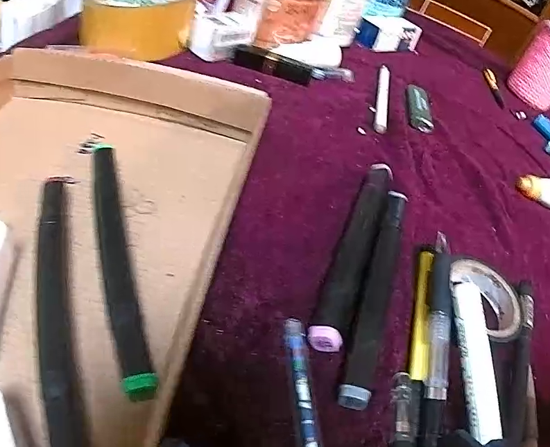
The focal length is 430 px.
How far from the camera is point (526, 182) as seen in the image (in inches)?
13.31

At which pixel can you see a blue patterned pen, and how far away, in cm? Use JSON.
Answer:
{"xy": [308, 430], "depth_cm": 15.4}

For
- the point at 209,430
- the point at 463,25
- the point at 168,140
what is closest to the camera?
the point at 209,430

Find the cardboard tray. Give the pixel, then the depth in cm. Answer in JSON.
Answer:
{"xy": [173, 97], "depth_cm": 27.1}

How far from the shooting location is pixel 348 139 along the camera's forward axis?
0.322 m

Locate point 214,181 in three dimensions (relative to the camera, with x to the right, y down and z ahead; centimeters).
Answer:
(-3.5, -2.5, 24.9)

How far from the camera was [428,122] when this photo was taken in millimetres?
360

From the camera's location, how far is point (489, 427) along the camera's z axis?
0.153 m

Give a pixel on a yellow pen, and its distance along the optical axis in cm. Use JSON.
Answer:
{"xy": [420, 312], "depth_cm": 21.0}

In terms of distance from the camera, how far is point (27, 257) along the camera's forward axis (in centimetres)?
18.1

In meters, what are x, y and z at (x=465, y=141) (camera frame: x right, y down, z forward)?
(0.180, -0.088, 0.383)

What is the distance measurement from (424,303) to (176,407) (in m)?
0.136

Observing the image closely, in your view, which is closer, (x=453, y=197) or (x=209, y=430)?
(x=209, y=430)

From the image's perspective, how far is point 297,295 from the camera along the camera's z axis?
20.9 centimetres

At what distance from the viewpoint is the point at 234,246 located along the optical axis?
22.2 cm

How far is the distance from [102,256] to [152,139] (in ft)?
0.356

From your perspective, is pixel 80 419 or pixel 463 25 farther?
pixel 463 25

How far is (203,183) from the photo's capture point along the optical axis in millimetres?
245

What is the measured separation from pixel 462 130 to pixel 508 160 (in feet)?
0.181

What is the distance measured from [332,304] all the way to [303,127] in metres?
0.166
